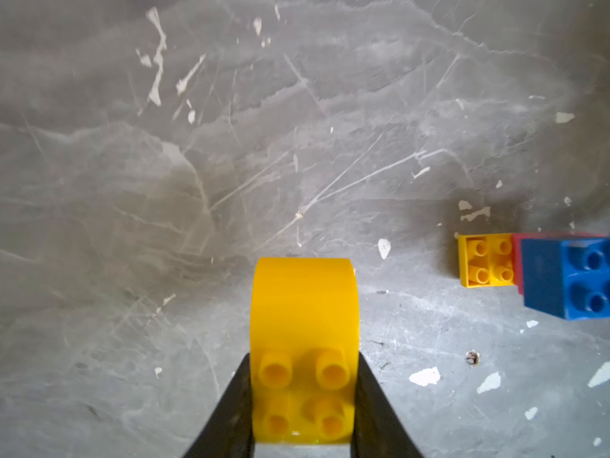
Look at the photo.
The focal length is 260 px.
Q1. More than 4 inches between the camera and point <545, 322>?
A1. yes

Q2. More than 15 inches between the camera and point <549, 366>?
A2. no

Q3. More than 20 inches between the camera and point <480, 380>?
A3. no

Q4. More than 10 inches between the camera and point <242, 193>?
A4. no

